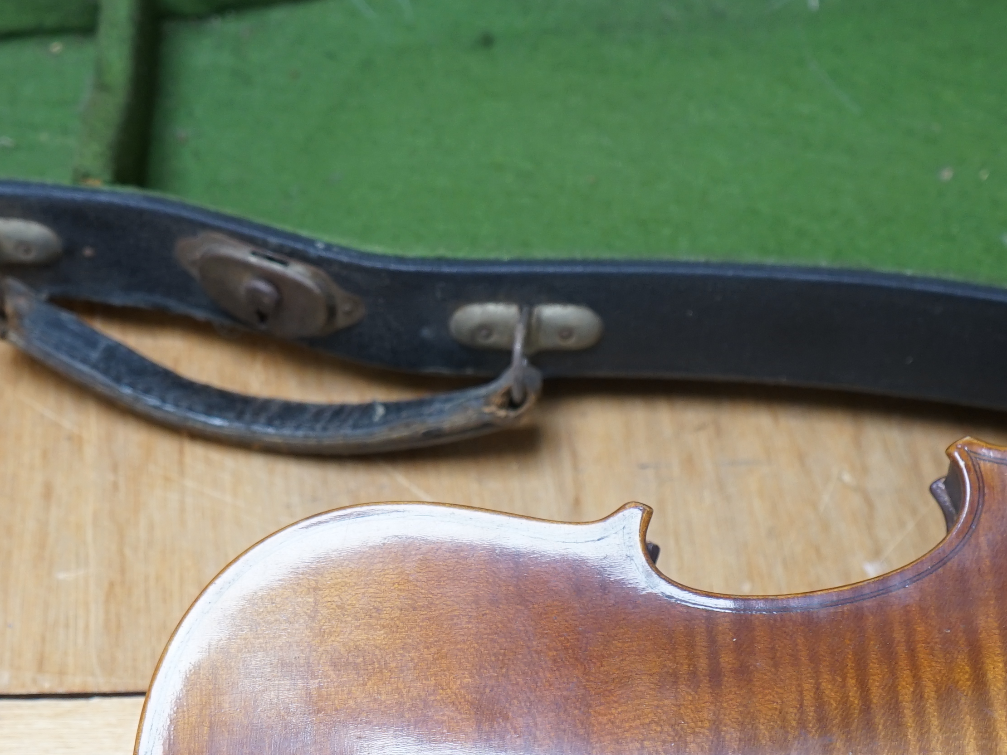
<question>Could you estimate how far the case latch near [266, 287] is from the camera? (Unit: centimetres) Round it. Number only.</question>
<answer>54</answer>
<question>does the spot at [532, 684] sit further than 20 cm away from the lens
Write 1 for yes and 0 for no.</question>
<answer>1</answer>
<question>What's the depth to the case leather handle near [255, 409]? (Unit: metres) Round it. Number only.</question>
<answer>0.54</answer>
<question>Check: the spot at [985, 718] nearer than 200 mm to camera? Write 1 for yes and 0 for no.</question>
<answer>0</answer>
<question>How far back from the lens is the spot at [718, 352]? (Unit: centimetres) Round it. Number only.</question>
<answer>55</answer>
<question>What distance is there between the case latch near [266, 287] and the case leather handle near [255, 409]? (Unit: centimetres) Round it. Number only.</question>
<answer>3</answer>
